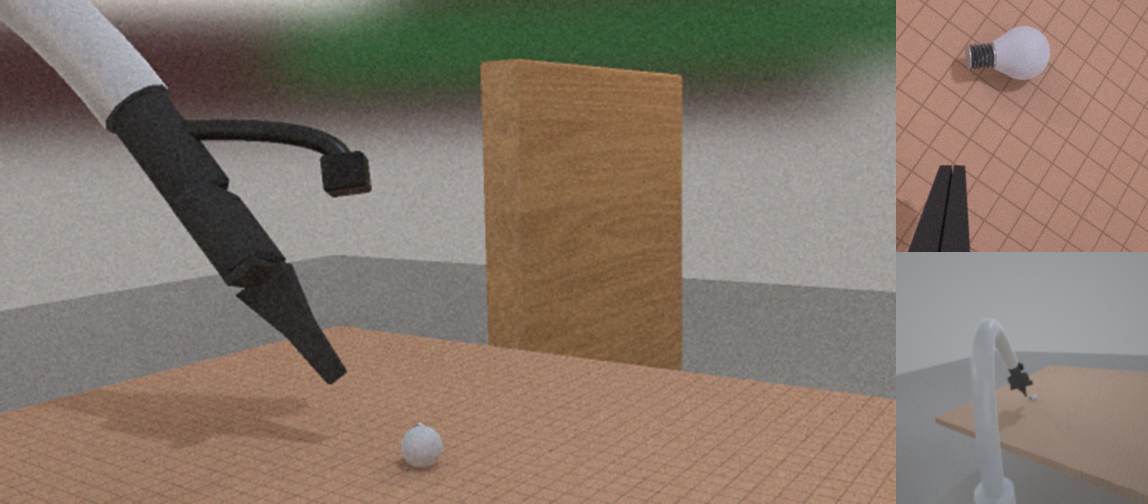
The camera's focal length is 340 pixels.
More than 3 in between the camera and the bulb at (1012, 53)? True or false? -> true
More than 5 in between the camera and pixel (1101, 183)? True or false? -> true
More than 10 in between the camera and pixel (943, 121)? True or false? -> false
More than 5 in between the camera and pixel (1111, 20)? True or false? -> true
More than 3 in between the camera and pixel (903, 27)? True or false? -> true
